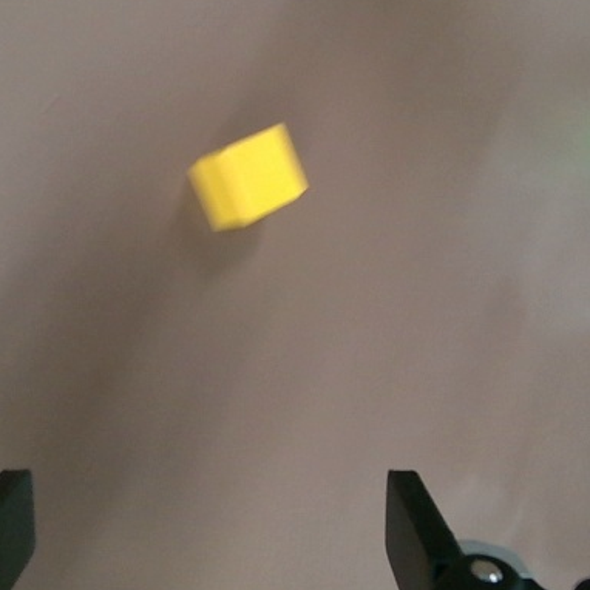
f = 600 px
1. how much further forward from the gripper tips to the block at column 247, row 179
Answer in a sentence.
Along the gripper's pointing direction, the block at column 247, row 179 lies ahead of the fingertips by 22.2 centimeters.
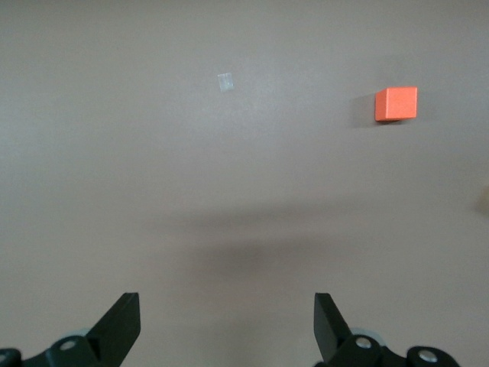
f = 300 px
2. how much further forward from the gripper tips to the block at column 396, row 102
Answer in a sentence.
Along the gripper's pointing direction, the block at column 396, row 102 lies ahead of the fingertips by 33.0 centimeters.
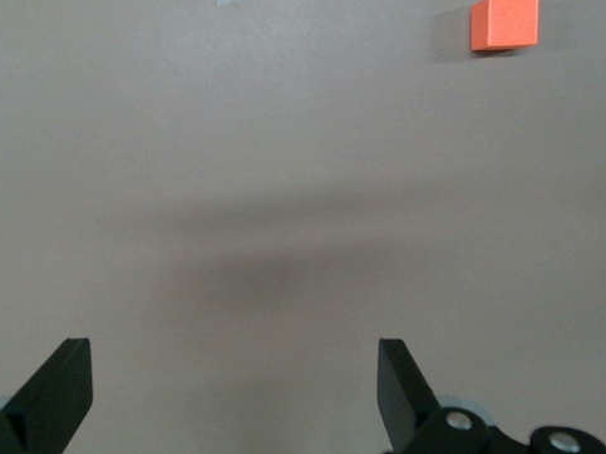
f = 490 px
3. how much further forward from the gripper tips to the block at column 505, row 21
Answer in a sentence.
Along the gripper's pointing direction, the block at column 505, row 21 lies ahead of the fingertips by 33.3 centimeters.
